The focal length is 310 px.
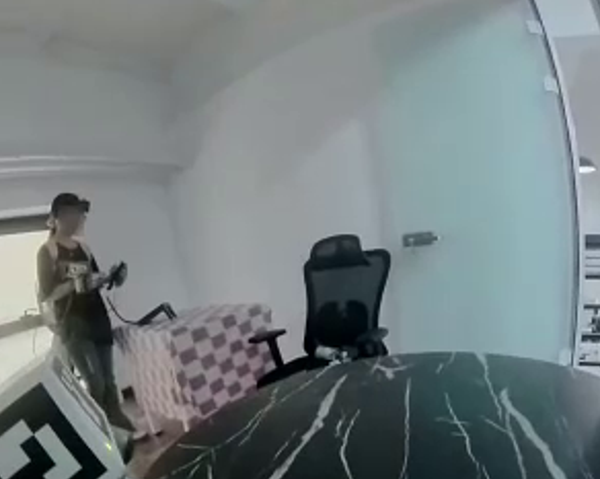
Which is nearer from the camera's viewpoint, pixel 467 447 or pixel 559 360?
pixel 467 447

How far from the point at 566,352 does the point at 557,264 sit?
1.636 feet

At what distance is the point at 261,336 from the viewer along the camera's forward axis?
152.5 cm

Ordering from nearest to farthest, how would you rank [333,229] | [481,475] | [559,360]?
1. [481,475]
2. [559,360]
3. [333,229]

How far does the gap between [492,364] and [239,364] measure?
129.3 centimetres

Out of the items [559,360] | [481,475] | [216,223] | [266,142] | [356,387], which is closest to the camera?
[481,475]

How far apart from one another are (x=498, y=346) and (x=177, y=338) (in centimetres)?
172.5

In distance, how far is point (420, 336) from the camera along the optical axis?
5.795ft

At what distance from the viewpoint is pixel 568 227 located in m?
1.340

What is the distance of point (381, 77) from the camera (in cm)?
194.4

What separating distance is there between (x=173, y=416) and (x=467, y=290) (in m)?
1.765

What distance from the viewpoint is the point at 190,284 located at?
3.047 m

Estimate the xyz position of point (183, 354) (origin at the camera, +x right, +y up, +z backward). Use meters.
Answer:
(-0.544, -0.499, -1.313)

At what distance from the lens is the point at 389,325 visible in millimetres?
1887

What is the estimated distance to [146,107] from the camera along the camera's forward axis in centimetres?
297.3

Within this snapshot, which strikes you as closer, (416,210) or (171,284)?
(416,210)

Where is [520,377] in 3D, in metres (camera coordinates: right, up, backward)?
(0.433, -0.241, -0.474)

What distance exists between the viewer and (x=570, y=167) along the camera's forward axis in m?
1.344

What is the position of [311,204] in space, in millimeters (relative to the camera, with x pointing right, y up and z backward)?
(77, 245, -2235)

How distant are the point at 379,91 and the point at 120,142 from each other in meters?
2.184

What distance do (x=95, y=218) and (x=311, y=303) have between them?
215.8 cm

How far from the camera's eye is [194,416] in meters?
1.253

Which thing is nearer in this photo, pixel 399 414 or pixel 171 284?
pixel 399 414
